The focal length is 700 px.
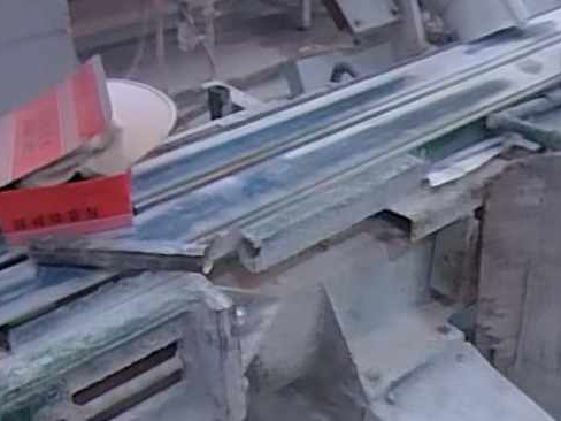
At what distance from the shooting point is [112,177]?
1018 millimetres

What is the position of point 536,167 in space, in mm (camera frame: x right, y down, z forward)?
(461, -78, 1269)

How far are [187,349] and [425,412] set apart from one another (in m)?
0.48

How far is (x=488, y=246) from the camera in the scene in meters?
1.33

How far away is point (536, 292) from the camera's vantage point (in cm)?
137.4

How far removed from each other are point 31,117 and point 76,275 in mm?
301

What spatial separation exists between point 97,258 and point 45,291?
0.09m

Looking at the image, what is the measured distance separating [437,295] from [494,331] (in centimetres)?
13.8

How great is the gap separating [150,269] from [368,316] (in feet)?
1.88

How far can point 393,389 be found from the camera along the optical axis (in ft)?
4.12

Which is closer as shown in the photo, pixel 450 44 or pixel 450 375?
pixel 450 375

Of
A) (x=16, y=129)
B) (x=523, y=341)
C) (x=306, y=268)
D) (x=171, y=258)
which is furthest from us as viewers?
(x=523, y=341)

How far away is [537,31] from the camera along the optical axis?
1.84 m

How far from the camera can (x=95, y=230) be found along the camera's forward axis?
1.04 m

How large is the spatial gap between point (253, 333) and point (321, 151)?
38.9cm

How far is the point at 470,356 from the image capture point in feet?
4.43

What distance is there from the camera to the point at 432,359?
4.402ft

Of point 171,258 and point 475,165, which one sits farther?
point 475,165

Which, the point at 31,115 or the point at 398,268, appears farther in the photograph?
the point at 398,268

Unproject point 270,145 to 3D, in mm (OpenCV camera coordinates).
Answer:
(-19, -125, 1350)

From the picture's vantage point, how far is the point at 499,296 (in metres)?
1.39

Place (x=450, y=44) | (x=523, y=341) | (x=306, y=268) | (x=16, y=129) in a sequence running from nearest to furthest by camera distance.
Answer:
(x=16, y=129)
(x=306, y=268)
(x=523, y=341)
(x=450, y=44)

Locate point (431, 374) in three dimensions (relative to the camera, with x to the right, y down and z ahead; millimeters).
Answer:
(281, 305, 1307)
